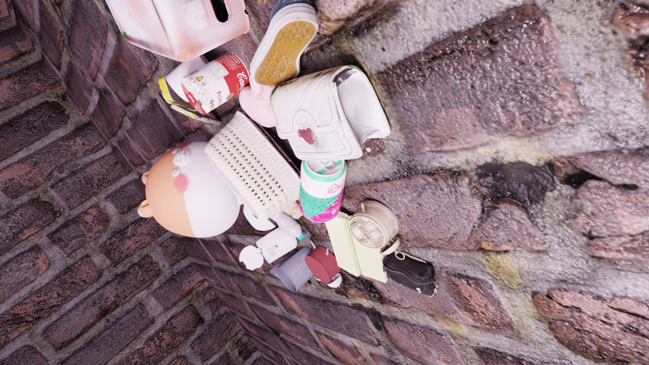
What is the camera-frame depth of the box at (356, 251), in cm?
103.5
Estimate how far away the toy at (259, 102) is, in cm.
95.2
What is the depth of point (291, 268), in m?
1.283
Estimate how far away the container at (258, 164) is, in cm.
105.4
